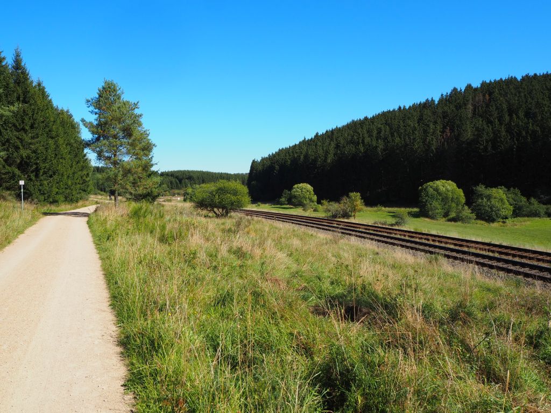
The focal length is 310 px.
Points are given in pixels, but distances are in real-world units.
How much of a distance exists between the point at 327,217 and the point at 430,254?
2405 centimetres

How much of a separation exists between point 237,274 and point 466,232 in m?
24.3

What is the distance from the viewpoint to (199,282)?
6.02m

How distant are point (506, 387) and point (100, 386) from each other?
395 cm

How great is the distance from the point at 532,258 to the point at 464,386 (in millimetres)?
13660

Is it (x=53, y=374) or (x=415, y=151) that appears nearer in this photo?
(x=53, y=374)

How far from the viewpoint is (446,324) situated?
473 cm

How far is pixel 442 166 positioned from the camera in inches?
2320

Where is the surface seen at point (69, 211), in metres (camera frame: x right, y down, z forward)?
(-19.20, 0.48, 28.69)

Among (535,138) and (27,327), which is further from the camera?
(535,138)

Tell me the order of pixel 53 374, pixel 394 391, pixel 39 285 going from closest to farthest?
pixel 394 391 < pixel 53 374 < pixel 39 285

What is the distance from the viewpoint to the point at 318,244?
14555 mm

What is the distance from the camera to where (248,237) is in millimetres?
13086

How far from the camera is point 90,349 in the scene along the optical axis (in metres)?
3.88

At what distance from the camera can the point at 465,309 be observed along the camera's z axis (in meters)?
5.56

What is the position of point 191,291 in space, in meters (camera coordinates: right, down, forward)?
(-1.50, 1.52, 5.48)

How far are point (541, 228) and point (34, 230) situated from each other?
37953 millimetres

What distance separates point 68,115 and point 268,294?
55678 mm

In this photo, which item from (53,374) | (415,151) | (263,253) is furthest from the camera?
(415,151)

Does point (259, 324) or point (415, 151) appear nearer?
point (259, 324)

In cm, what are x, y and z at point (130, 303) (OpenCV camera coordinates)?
(-234, 157, 496)

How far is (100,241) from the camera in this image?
38.0 ft

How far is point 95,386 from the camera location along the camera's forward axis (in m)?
3.15
